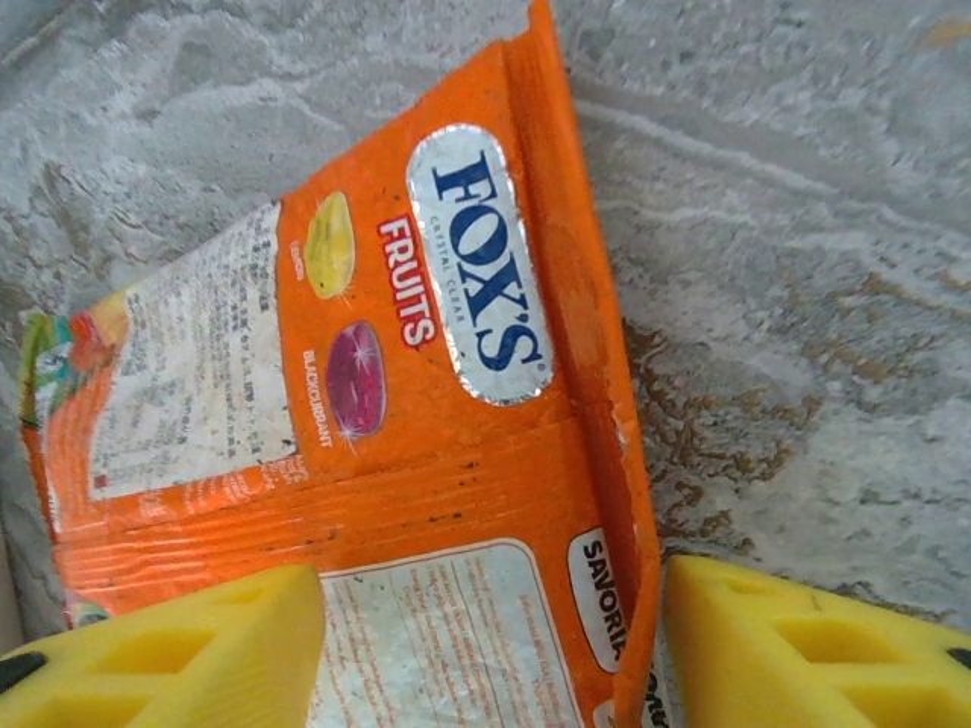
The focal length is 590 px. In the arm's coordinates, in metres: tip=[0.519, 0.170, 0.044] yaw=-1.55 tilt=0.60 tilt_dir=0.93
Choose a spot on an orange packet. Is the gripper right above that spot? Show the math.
Orange packet: pixel (455, 486)
Where the gripper would land: (494, 588)
Error right in the image ≈ -0.002 m
Error up in the image ≈ 0.019 m
Image right, in the arm's axes = (cos(yaw), sin(yaw)) = (cos(-1.55), sin(-1.55)) = (0.021, -1.000)
Image up, in the arm's axes = (-sin(yaw), cos(yaw)) = (1.000, 0.021)
Move = error right × image right + error up × image up = -0.002 × (0.021, -1.000) + 0.019 × (1.000, 0.021) = (0.019, 0.002) m
New position = tip + move = (0.519, 0.170) + (0.019, 0.002) = (0.538, 0.172) m
Distance to move = √(0.019² + 0.002²) = 0.019 m
Lined up (within 0.02 m)? 0.019 < 0.02, so yes
